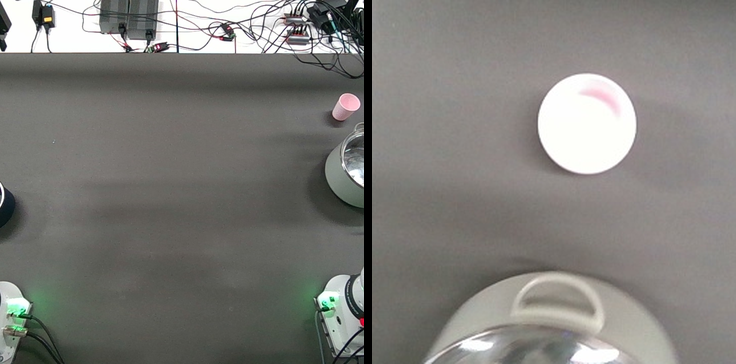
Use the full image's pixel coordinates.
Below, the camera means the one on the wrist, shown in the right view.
Operator: what depth is the cup located at (588, 122) at
(A) 103 centimetres (B) 48 centimetres
Robot: (B) 48 centimetres
Operator: From the camera, how far is the spot at pixel (518, 189)?
(A) 283 centimetres (B) 50 centimetres (C) 90 centimetres (D) 159 centimetres
Robot: (B) 50 centimetres
Operator: Looking at this photo, what's the depth of the spot at pixel (442, 261)?
(A) 53 centimetres (B) 106 centimetres
Robot: (A) 53 centimetres
Operator: How much distance separates the camera from the spot at pixel (456, 37)?
(A) 91 centimetres (B) 49 centimetres (C) 170 centimetres
Robot: (B) 49 centimetres
Operator: what is distance of the spot at pixel (654, 255) to the camera
(A) 24 centimetres (B) 50 centimetres
Robot: (B) 50 centimetres
Operator: If I'm looking through this camera, how far away is the spot at pixel (530, 60)?
(A) 152 centimetres (B) 86 centimetres (C) 271 centimetres (D) 48 centimetres
Robot: (D) 48 centimetres
